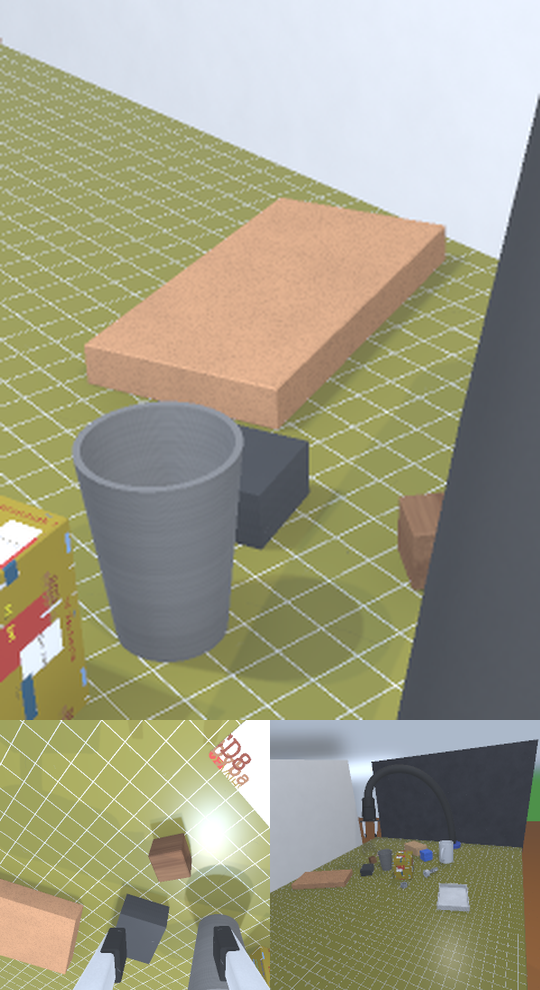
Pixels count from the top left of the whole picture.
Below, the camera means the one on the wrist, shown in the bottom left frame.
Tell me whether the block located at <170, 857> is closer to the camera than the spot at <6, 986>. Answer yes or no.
Yes.
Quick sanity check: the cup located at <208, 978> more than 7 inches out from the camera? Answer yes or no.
Yes.
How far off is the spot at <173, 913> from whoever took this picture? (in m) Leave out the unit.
0.300
